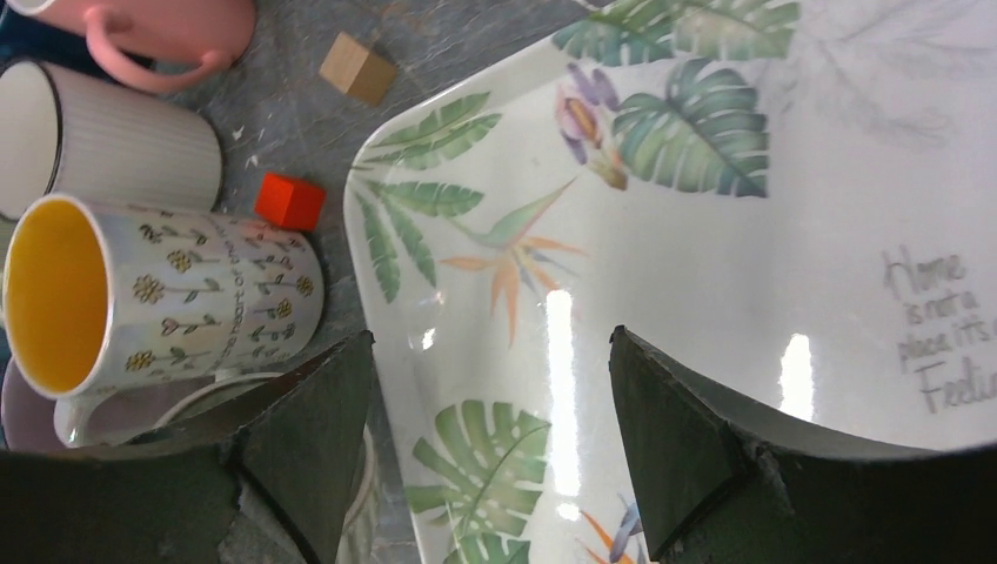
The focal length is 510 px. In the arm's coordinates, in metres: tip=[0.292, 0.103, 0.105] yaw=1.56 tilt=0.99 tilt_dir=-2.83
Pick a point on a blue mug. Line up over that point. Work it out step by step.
Blue mug: pixel (29, 38)
Where the gripper would land: (577, 325)
Gap right in the image ≈ -0.330 m
Gap up in the image ≈ 0.175 m
Image right, in the arm's axes = (cos(yaw), sin(yaw)) = (cos(1.56), sin(1.56)) = (0.011, 1.000)
Image up, in the arm's axes = (-sin(yaw), cos(yaw)) = (-1.000, 0.011)
Move = gap right × image right + gap up × image up = -0.330 × (0.011, 1.000) + 0.175 × (-1.000, 0.011) = (-0.179, -0.328) m
New position = tip + move = (0.292, 0.103) + (-0.179, -0.328) = (0.113, -0.225) m
Length of the move = √((-0.179)² + (-0.328)²) = 0.374 m
Lined up to begin with (within 0.02 m)? 0.374 ≥ 0.02, so no
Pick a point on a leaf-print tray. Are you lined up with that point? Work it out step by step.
Leaf-print tray: pixel (649, 181)
Where the gripper would land: (577, 325)
Gap right in the image ≈ 0.032 m
Gap up in the image ≈ 0.062 m
Image right, in the arm's axes = (cos(yaw), sin(yaw)) = (cos(1.56), sin(1.56)) = (0.011, 1.000)
Image up, in the arm's axes = (-sin(yaw), cos(yaw)) = (-1.000, 0.011)
Move = gap right × image right + gap up × image up = 0.032 × (0.011, 1.000) + 0.062 × (-1.000, 0.011) = (-0.062, 0.033) m
New position = tip + move = (0.292, 0.103) + (-0.062, 0.033) = (0.230, 0.136) m
Length of the move = √((-0.062)² + 0.033²) = 0.070 m
Lined up (within 0.02 m)? 0.070 ≥ 0.02, so no
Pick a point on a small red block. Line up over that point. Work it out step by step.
Small red block: pixel (292, 199)
Where the gripper would land: (577, 325)
Gap right in the image ≈ -0.160 m
Gap up in the image ≈ 0.068 m
Image right, in the arm's axes = (cos(yaw), sin(yaw)) = (cos(1.56), sin(1.56)) = (0.011, 1.000)
Image up, in the arm's axes = (-sin(yaw), cos(yaw)) = (-1.000, 0.011)
Move = gap right × image right + gap up × image up = -0.160 × (0.011, 1.000) + 0.068 × (-1.000, 0.011) = (-0.070, -0.159) m
New position = tip + move = (0.292, 0.103) + (-0.070, -0.159) = (0.222, -0.056) m
Length of the move = √((-0.070)² + (-0.159)²) = 0.174 m
Lined up to begin with (within 0.02 m)? 0.174 ≥ 0.02, so no
